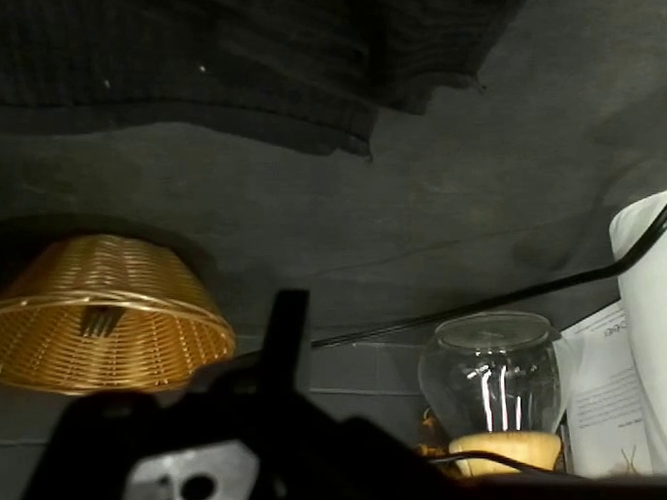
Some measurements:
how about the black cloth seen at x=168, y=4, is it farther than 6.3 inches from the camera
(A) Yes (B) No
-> (A) Yes
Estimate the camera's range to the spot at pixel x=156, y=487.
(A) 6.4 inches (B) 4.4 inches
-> (B) 4.4 inches
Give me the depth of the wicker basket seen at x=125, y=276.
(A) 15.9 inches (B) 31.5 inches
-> (A) 15.9 inches
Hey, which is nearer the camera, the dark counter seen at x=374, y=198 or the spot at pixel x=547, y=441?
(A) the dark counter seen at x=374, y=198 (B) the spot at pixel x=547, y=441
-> (A) the dark counter seen at x=374, y=198
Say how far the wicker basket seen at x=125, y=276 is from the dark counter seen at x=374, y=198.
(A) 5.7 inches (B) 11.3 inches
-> (A) 5.7 inches
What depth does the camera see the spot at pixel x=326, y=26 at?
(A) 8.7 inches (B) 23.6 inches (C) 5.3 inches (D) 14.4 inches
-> (A) 8.7 inches
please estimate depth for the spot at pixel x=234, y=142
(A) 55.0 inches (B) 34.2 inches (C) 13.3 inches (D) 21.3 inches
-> (C) 13.3 inches
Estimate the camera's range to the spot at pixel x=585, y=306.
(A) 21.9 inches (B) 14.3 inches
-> (A) 21.9 inches
